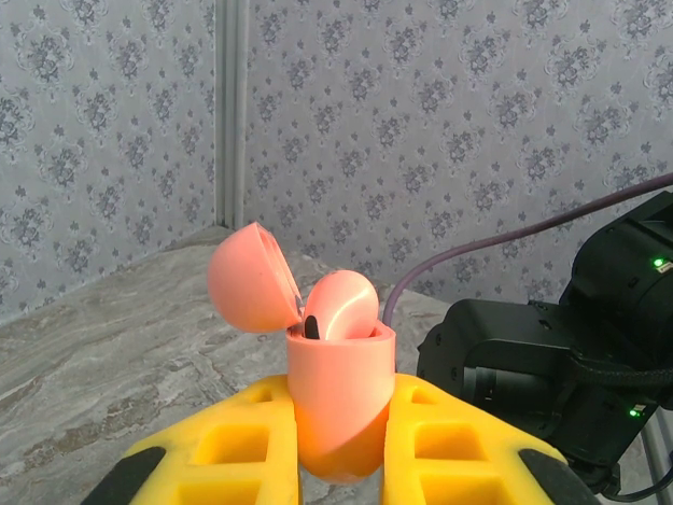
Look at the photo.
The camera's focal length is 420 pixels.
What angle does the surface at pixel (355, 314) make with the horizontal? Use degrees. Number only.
65
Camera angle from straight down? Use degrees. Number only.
64
